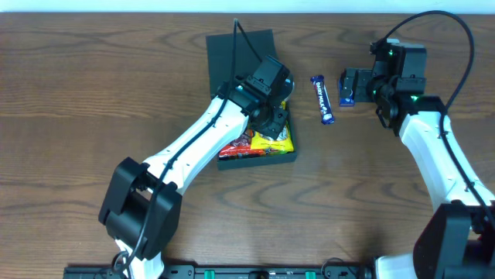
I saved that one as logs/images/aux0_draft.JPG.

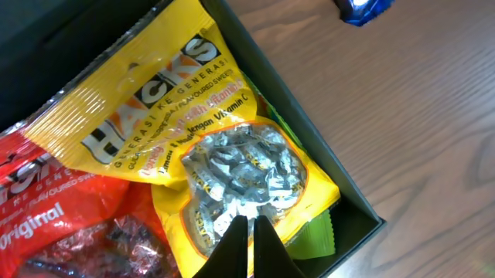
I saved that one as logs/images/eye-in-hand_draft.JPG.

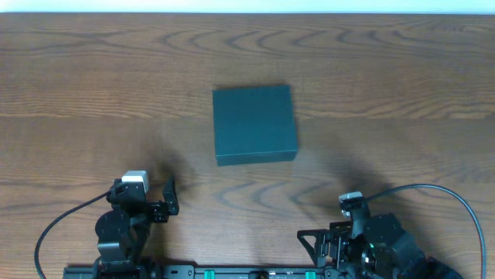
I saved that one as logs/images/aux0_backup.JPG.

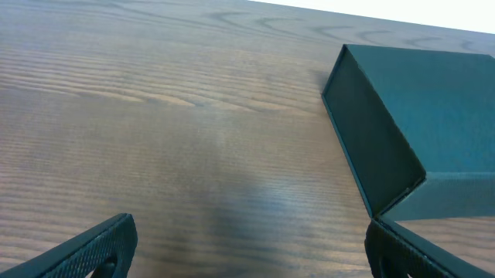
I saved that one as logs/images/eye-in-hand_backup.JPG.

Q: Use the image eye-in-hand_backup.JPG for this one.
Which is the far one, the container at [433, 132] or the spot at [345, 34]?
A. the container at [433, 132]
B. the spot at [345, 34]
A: B
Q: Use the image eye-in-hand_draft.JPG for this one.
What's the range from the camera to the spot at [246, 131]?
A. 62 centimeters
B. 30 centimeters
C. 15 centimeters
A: C
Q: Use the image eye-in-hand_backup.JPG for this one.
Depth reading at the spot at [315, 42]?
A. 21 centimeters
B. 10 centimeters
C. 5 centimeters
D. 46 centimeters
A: D
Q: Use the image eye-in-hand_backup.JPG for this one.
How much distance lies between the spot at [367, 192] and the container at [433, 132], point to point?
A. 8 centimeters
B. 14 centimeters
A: A
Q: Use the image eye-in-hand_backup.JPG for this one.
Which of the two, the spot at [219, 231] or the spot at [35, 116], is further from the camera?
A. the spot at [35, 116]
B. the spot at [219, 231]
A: A
